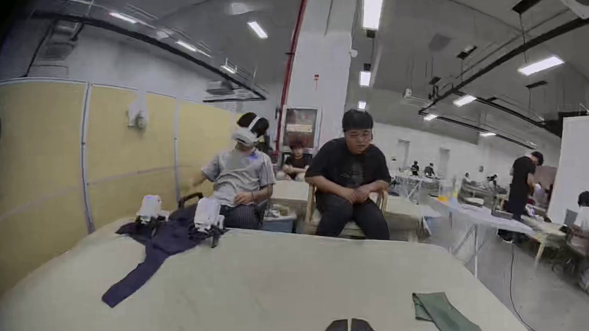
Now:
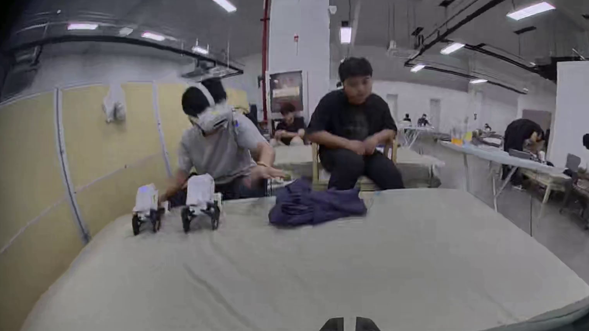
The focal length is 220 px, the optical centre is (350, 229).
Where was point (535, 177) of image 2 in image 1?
[531, 233]
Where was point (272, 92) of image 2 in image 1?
[286, 125]
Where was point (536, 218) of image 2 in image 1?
[528, 274]
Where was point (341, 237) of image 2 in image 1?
[309, 279]
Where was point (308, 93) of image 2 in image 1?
[320, 132]
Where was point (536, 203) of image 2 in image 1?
[529, 259]
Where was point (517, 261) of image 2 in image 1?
[472, 321]
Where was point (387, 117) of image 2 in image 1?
[382, 168]
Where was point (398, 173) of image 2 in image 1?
[384, 223]
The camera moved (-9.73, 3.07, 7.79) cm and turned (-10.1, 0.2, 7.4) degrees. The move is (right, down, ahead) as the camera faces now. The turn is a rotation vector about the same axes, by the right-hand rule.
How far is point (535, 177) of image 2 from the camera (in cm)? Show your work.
Match in image 1: (531, 233)
Lens distortion: too large to triangulate
Depth ≈ 258.7 cm
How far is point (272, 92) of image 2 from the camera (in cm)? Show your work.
Match in image 1: (286, 125)
Lens distortion: too large to triangulate
Depth ≈ 302.9 cm
